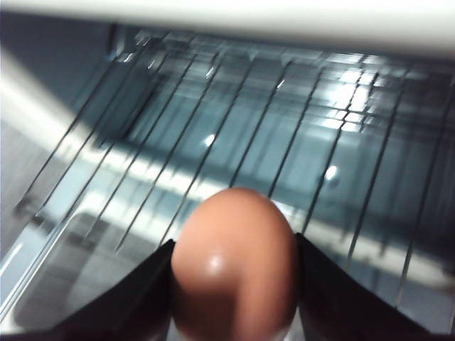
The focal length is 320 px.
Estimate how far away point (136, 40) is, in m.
0.27
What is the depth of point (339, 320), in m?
0.07
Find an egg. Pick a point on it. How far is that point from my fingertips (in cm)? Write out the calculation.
Where the fingertips would meet: pixel (235, 246), depth ≈ 12.3 cm
Egg: pixel (234, 266), depth ≈ 8.8 cm
Forward = object depth - fingertip depth = 8.8 - 12.3 = -3.5 cm
Right of the fingertips ≈ 0.0 cm
Down from the fingertips ≈ -0.3 cm
Distance = √(forward² + right² + down²) = √((-3.5)² + 0.0² + (-0.3)²) = 3.5 cm
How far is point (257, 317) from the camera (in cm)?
8.6
